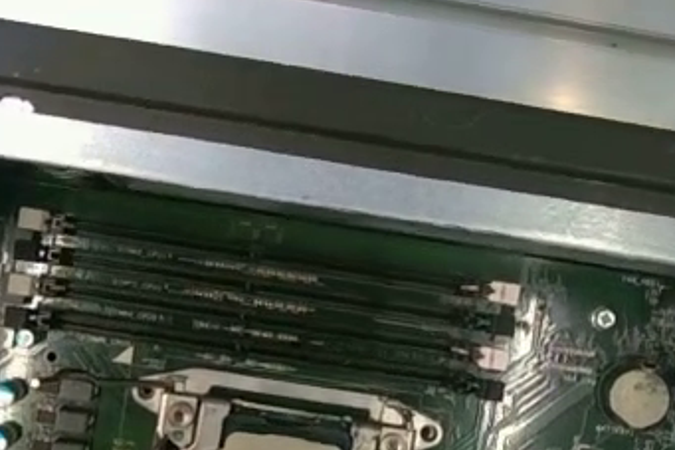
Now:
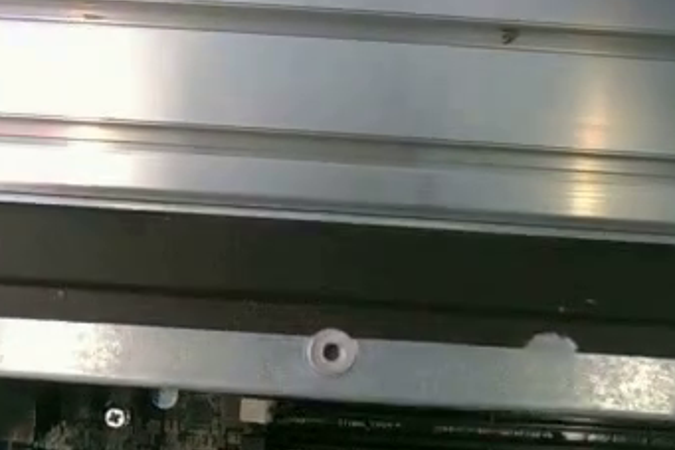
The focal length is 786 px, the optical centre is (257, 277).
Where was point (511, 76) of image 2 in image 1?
[310, 23]
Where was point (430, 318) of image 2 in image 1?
out of view
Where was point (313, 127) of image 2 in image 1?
hidden
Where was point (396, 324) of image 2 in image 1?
out of view
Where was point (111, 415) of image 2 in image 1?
out of view
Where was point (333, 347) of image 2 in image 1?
out of view
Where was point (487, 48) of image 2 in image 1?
out of view
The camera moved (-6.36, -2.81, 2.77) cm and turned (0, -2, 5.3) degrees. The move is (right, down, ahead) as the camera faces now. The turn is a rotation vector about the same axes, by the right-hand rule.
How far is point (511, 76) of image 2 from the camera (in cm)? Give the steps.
Same point in image 1: (310, 23)
Lens distortion: small
With the camera's turn undone = (310, 23) rotated by (0, 2, -5.3) degrees = (314, 17)
Shift in x = 314 − 511 = -197 px
Pixels from centre = 314 − 257 = 57 px
Depth = (focal length × move right − pixels from centre × move ahead) / shift = (786 × (-6.36) − 57 × 2.77) / (-197) = (-4998.96 − 157.89) / (-197) = -5156.85 / (-197) = 26.2 cm
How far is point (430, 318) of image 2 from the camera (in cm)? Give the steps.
Same point in image 1: out of view, so can't triangulate
Depth ≈ 8.3 cm
